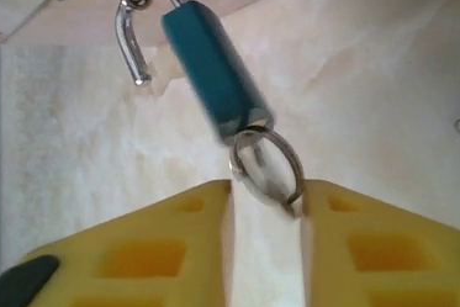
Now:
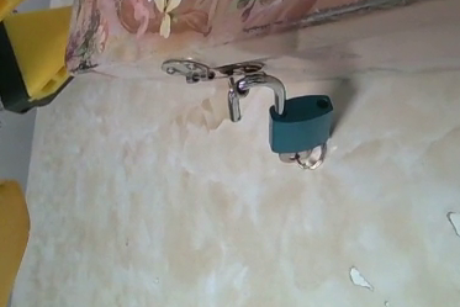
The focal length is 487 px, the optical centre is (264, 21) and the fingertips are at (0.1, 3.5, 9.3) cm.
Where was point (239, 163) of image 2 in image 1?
[192, 126]
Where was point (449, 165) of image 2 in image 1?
[447, 55]
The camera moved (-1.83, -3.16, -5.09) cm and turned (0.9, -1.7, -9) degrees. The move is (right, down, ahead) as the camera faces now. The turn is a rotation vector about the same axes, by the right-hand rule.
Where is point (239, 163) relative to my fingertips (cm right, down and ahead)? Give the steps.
Match in image 1: (192, 126)
Lens distortion: small
With the camera's turn undone = (192, 126) rotated by (-0.9, 1.7, 9) degrees = (190, 122)
Shift in x = 190 - 239 = -49 px
Pixels from centre = 190 - 264 = -74 px
Depth = (focal length * move right - pixels from centre * move ahead) / shift = (487 * (-1.83) - (-74) * (-5.09)) / (-49) = (-891.21 - 376.66) / (-49) = -1267.87 / (-49) = 25.9 cm
Right of the camera = (x - centre x) * depth / focal length = (239 - 264) * 25.9 / 487 = -1.3 cm
Down from the camera = (y - centre y) * depth / focal length = (163 - 21) * 25.9 / 487 = 7.6 cm
From the fingertips = (right, down, depth) - fingertips = (-1.3, 7.6, 25.9) - (0.1, 3.5, 9.3) = (-1.4, 4.1, 16.6) cm
Is that point where the fingertips would close? no
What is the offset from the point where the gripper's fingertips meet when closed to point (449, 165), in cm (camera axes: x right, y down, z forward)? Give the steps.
Match in image 1: (447, 55)
Lens distortion: small
With the camera's turn undone = (447, 55) rotated by (-0.9, 1.7, 9) degrees = (456, 93)
Shift in y = 93 - 165 = -72 px
Pixels from centre = 93 - 21 = 72 px
Depth = (focal length * move down - pixels from centre * move ahead) / shift = (487 * (-3.16) - 72 * (-5.09)) / (-72) = (-1538.92 - (-366.48)) / (-72) = -1172.44 / (-72) = 16.3 cm
Right of the camera = (x - centre x) * depth / focal length = (449 - 264) * 16.3 / 487 = 6.2 cm
Down from the camera = (y - centre y) * depth / focal length = (165 - 21) * 16.3 / 487 = 4.8 cm
From the fingertips = (right, down, depth) - fingertips = (6.2, 4.8, 16.3) - (0.1, 3.5, 9.3) = (6.1, 1.3, 7.0) cm
Is that point where the fingertips would close? no
